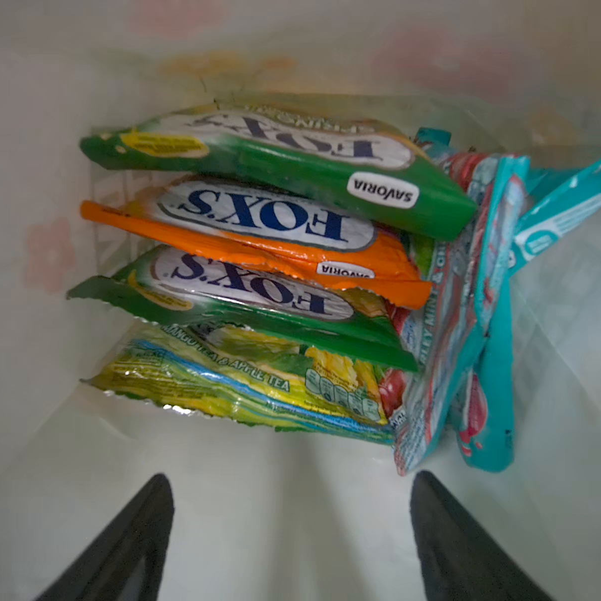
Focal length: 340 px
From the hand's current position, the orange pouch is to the left.
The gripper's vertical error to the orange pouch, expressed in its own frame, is 2 inches up.
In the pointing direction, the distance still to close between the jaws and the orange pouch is 4 inches.
